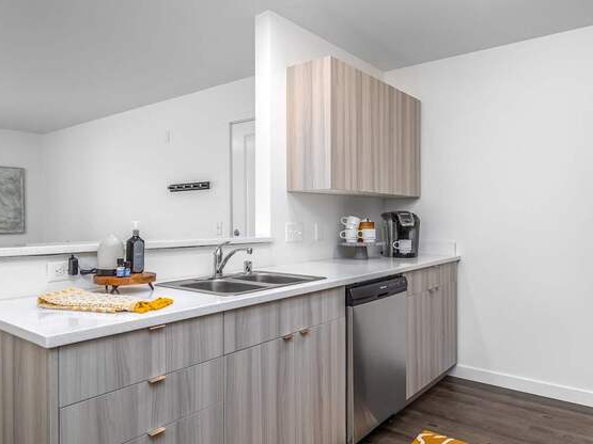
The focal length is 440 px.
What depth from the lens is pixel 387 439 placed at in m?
2.32

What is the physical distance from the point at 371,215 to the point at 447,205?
1.98ft

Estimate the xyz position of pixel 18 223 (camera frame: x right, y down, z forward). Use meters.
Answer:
(-2.96, 0.02, 4.77)

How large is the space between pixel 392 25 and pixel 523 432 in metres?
2.52

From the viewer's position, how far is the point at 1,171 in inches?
175

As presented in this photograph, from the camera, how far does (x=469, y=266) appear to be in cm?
322

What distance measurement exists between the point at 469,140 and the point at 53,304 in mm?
2854

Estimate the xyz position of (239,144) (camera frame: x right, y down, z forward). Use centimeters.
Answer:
(-52, -72, 407)

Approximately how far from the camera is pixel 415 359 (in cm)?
265

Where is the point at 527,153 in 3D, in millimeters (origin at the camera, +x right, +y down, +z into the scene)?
(1583, -473, 2966)

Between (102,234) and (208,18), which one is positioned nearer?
(208,18)

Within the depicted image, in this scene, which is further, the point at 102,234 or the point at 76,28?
the point at 102,234

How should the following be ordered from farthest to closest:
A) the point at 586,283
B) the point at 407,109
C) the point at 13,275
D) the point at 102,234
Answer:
1. the point at 102,234
2. the point at 407,109
3. the point at 586,283
4. the point at 13,275

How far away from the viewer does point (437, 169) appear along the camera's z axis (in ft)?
11.1

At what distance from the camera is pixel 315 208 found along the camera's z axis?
9.77ft

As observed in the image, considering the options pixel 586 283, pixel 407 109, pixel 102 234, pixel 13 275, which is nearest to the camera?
pixel 13 275

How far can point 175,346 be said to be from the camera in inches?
55.2

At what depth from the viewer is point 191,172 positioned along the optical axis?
437cm

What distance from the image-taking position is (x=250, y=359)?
165cm

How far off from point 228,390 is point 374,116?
1992mm

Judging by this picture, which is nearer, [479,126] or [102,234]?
[479,126]

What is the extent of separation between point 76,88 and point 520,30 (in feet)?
12.5

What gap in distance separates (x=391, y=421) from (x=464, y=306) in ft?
3.69
